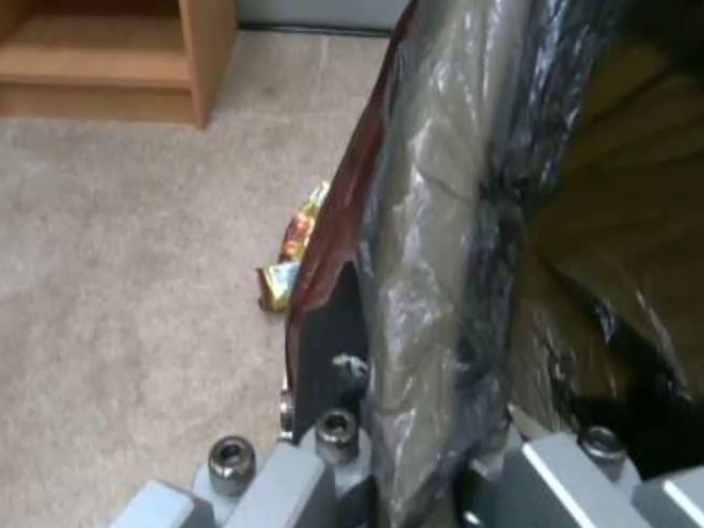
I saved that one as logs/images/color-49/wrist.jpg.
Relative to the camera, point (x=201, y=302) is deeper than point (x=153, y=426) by 0.11 m.
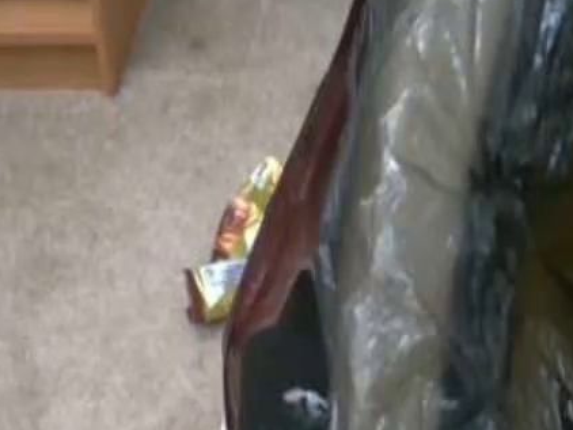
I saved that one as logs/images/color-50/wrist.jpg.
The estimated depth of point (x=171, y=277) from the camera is 0.68 m.
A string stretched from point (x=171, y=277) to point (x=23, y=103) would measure 0.35 m.
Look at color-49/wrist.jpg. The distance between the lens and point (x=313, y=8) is 1.10 m.
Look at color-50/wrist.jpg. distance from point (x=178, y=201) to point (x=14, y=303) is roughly 0.20 m
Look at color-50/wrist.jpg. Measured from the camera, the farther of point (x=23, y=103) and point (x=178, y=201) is point (x=23, y=103).
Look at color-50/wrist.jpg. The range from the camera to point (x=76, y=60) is 0.89 m.
